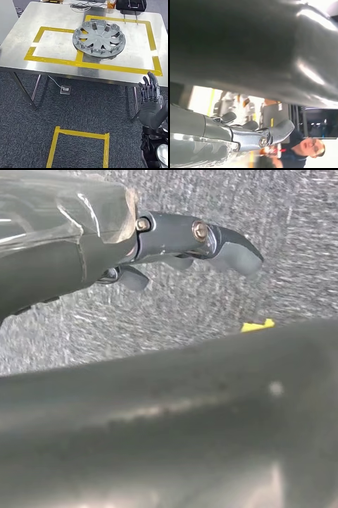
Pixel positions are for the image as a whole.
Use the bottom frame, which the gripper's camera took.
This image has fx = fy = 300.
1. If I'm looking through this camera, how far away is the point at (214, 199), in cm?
Approximately 37 cm
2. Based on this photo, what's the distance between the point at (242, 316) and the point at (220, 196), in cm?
Approximately 15 cm
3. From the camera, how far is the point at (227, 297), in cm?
Approximately 37 cm
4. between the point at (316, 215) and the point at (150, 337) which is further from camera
The point at (150, 337)
